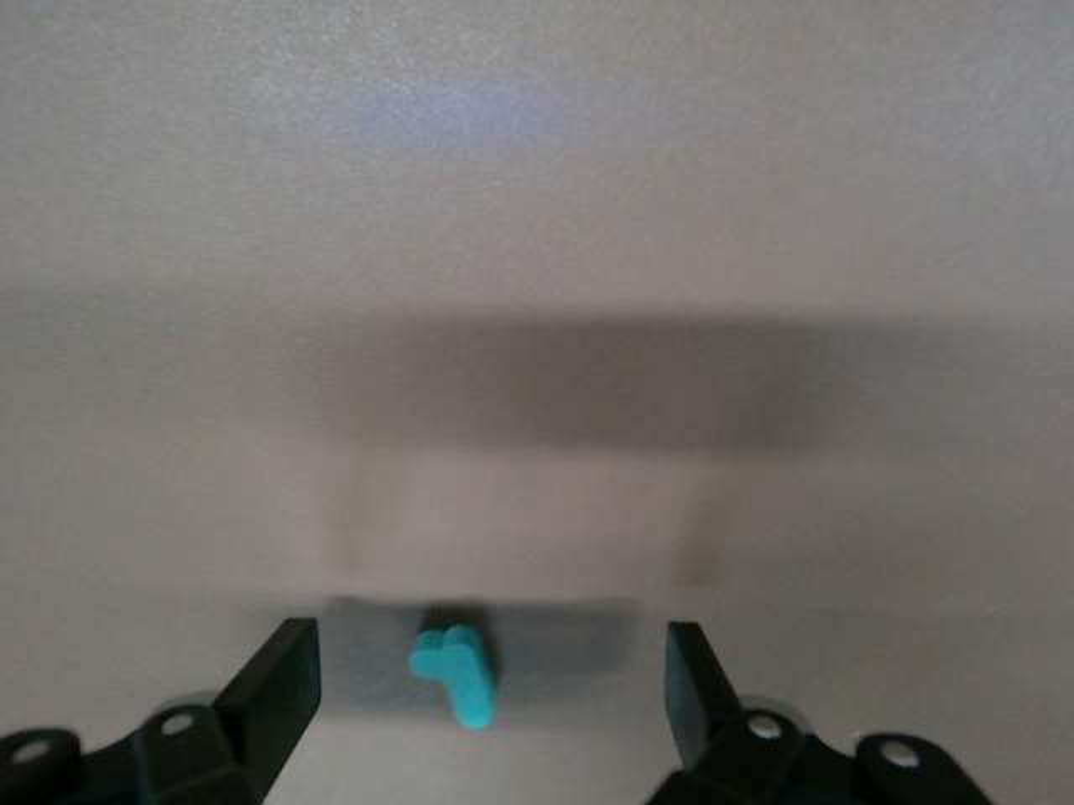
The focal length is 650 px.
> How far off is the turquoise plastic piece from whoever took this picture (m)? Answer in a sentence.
The depth of the turquoise plastic piece is 0.156 metres.
